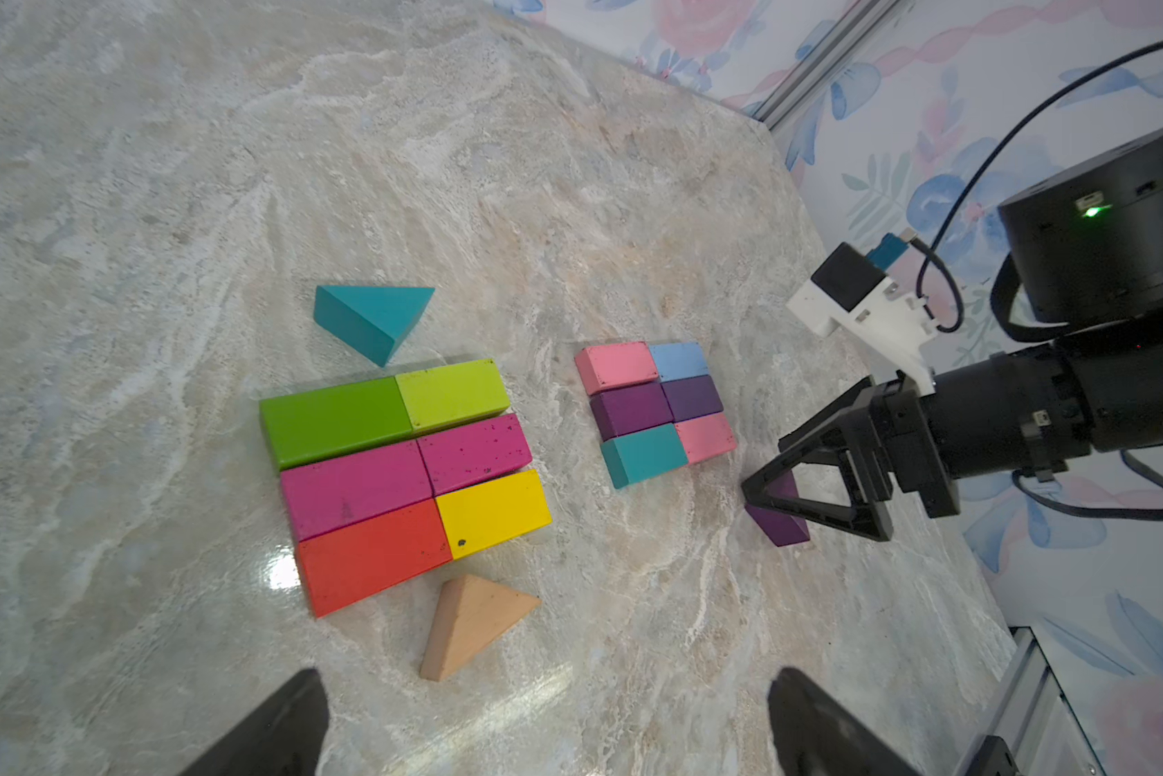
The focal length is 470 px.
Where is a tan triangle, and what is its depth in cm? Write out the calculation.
Location: (480, 607)
Opposite edges: (442, 590), (486, 645)
Apparent size = √((486 − 442)² + (645 − 590)²) = 70 px
Actual size ≈ 3.2 cm
Distance from the camera = focal length × actual size / apparent size = 470 × 3.2 / 70 = 21.5 cm
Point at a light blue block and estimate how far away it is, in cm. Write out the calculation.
Location: (369, 316)
Opposite edges: (372, 361), (374, 286)
Apparent size = √((374 − 372)² + (361 − 286)²) = 75 px
Actual size ≈ 3.6 cm
Distance from the camera = focal length × actual size / apparent size = 470 × 3.6 / 75 = 22.6 cm
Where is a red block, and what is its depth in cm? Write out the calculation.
Location: (355, 561)
Opposite edges: (360, 522), (386, 587)
Apparent size = √((386 − 360)² + (587 − 522)²) = 70 px
Actual size ≈ 2.9 cm
Distance from the camera = focal length × actual size / apparent size = 470 × 2.9 / 70 = 19.5 cm
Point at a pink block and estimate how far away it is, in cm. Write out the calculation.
Location: (342, 491)
Opposite edges: (345, 456), (365, 519)
Apparent size = √((365 − 345)² + (519 − 456)²) = 66 px
Actual size ≈ 2.8 cm
Distance from the camera = focal length × actual size / apparent size = 470 × 2.8 / 66 = 19.9 cm
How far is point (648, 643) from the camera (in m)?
0.278
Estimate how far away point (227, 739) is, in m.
0.073
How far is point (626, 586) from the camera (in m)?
0.284
